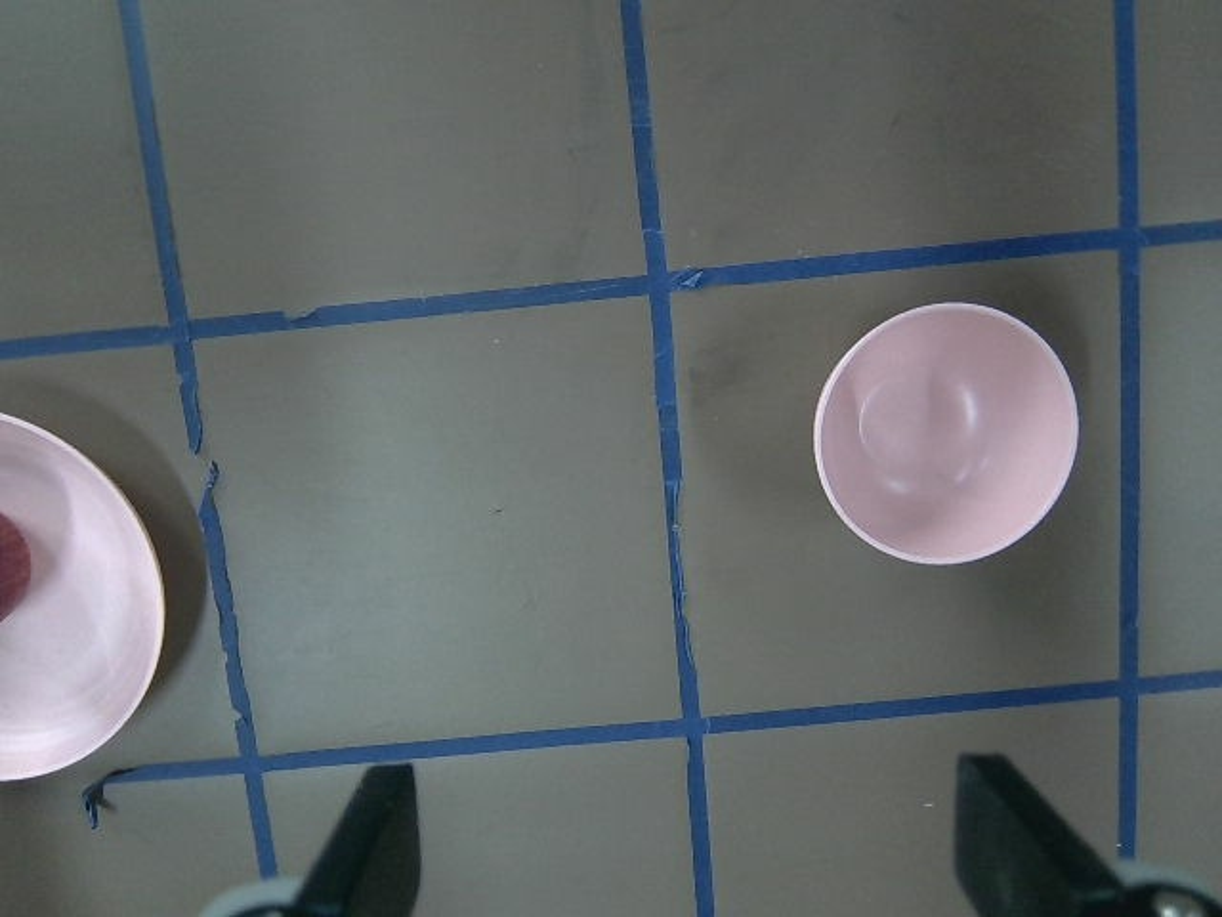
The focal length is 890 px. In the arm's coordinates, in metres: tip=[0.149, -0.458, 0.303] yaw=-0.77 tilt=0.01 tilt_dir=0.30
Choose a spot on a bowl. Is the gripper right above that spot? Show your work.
Bowl: at (948, 409)
Where the gripper would land: (639, 518)
Gap right in the picture ≈ 0.156 m
Gap up in the picture ≈ 0.053 m
Picture right, in the arm's axes = (cos(yaw), sin(yaw)) = (cos(-0.77), sin(-0.77)) = (0.718, -0.696)
Picture up, in the arm's axes = (-sin(yaw), cos(yaw)) = (0.696, 0.718)
Move = gap right · picture right + gap up · picture up = 0.156 · (0.718, -0.696) + 0.053 · (0.696, 0.718) = (0.149, -0.071) m
New position = tip + move = (0.149, -0.458) + (0.149, -0.071) = (0.298, -0.529) m
Distance to move = √(0.149² + (-0.071)²) = 0.165 m
Lined up (within 0.02 m)? 0.165 ≥ 0.02, so no
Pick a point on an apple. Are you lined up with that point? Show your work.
Apple: at (14, 553)
Where the gripper would land: (639, 518)
Gap right in the picture ≈ -0.320 m
Gap up in the picture ≈ -0.009 m
Picture right, in the arm's axes = (cos(yaw), sin(yaw)) = (cos(-0.77), sin(-0.77)) = (0.718, -0.696)
Picture up, in the arm's axes = (-sin(yaw), cos(yaw)) = (0.696, 0.718)
Move = gap right · picture right + gap up · picture up = -0.320 · (0.718, -0.696) + (-0.009) · (0.696, 0.718) = (-0.236, 0.216) m
New position = tip + move = (0.149, -0.458) + (-0.236, 0.216) = (-0.087, -0.242) m
Distance to move = √((-0.236)² + 0.216²) = 0.320 m
Lined up (within 0.02 m)? 0.320 ≥ 0.02, so no
